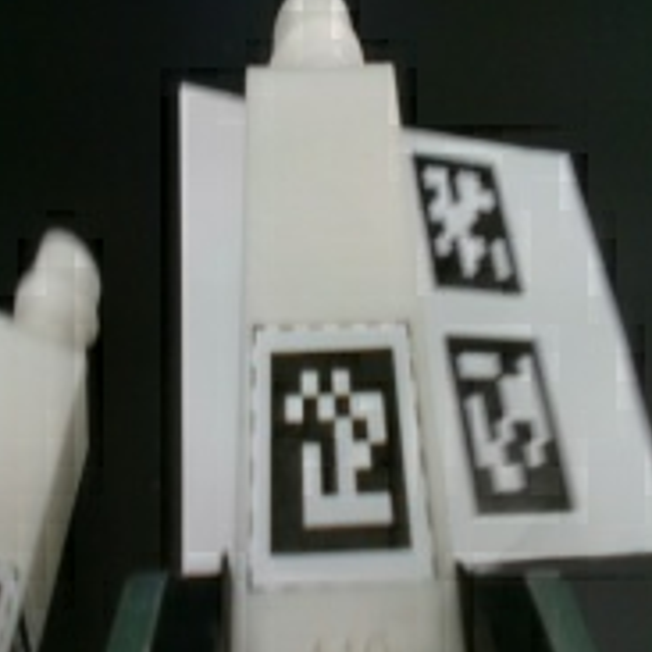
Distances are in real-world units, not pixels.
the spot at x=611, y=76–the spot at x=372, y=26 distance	16.7 centimetres
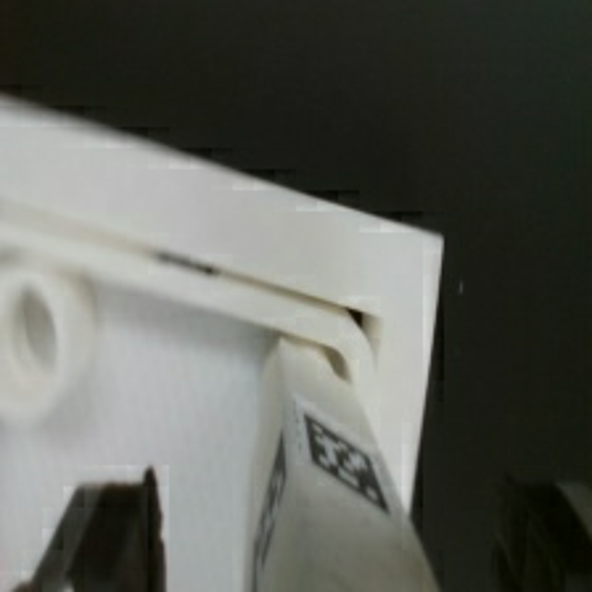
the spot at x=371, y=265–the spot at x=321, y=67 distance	5.5 centimetres
